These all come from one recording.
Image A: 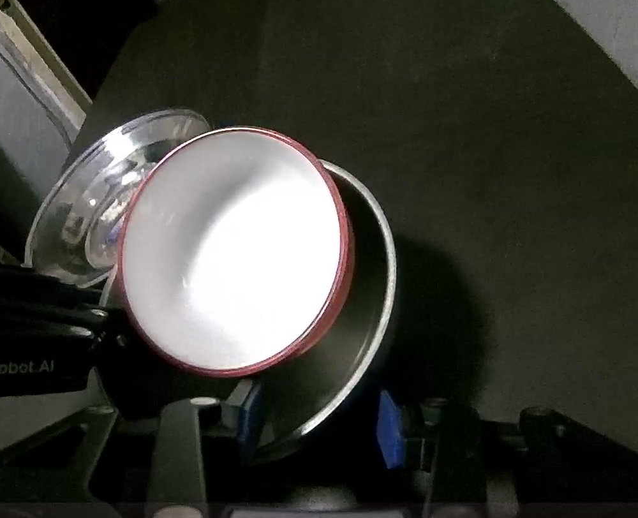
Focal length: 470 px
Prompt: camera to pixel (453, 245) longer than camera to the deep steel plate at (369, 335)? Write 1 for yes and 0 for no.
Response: 1

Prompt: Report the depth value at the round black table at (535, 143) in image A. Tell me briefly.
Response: It's about 0.244 m away.

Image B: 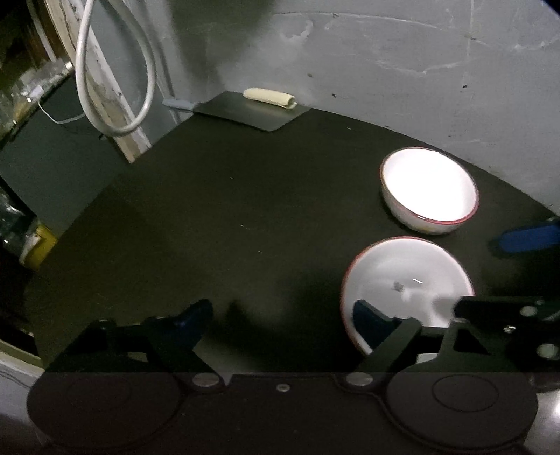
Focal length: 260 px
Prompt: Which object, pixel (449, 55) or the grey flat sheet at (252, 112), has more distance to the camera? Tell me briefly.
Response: The grey flat sheet at (252, 112), it's more distant.

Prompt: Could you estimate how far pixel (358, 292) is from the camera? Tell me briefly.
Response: About 0.170 m.

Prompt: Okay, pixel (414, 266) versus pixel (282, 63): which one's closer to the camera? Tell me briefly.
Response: Pixel (414, 266) is closer.

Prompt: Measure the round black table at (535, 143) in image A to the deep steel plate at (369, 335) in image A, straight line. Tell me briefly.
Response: I get 0.172 m.

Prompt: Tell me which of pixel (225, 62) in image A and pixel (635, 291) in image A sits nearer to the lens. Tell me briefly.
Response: The closer one is pixel (635, 291) in image A.

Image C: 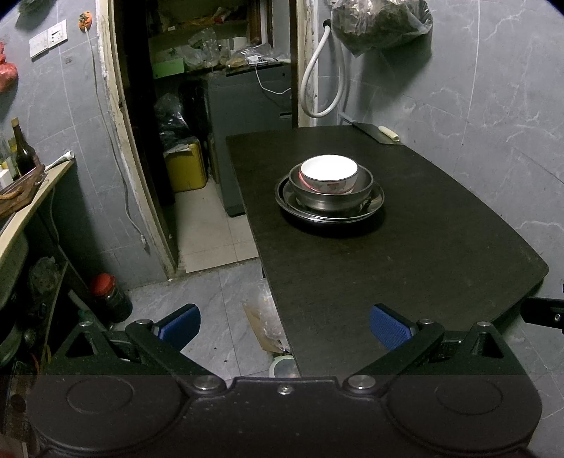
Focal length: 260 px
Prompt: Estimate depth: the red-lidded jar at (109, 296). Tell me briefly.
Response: It's about 0.992 m away.

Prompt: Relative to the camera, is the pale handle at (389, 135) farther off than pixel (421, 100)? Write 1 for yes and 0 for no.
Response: 1

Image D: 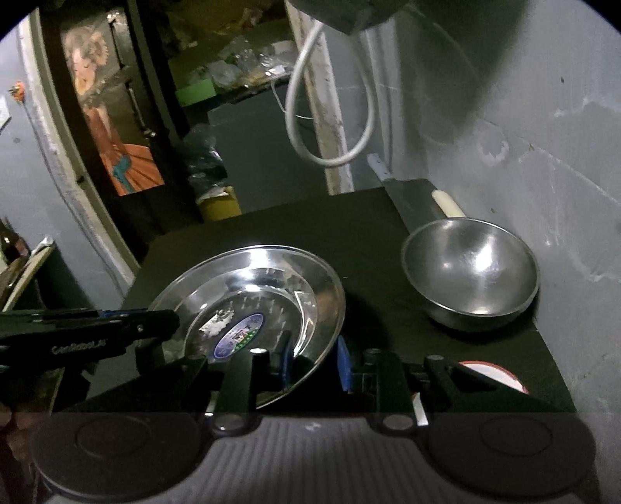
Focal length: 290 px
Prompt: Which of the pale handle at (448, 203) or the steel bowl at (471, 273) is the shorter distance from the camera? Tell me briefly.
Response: The steel bowl is nearer the lens.

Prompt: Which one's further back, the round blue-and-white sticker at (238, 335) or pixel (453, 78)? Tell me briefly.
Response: Pixel (453, 78) is the farther one.

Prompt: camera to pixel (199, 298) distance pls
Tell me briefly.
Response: Somewhere near 0.218 m.

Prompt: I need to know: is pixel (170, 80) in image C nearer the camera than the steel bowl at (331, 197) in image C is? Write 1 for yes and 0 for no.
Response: 0

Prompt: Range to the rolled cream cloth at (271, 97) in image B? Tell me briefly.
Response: It's roughly 0.342 m from the lens.

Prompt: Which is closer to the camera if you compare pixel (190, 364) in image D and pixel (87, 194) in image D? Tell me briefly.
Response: The closer one is pixel (190, 364) in image D.

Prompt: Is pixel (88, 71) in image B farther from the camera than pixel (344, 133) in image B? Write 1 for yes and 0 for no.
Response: 1

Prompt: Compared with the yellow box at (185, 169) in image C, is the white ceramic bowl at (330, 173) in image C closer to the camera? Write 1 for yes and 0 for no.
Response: 1

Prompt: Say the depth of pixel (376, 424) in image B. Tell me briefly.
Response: Looks like 0.042 m.

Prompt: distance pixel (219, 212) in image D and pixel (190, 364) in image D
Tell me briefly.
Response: Around 1.672 m, point to point.

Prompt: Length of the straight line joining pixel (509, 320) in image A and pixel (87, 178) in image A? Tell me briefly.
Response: Around 0.320 m, point to point.

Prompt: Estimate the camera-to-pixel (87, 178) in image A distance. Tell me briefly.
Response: Around 0.343 m.

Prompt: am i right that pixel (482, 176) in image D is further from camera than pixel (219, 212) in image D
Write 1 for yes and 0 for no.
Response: 0

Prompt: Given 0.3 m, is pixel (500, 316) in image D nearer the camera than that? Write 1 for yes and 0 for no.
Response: 1

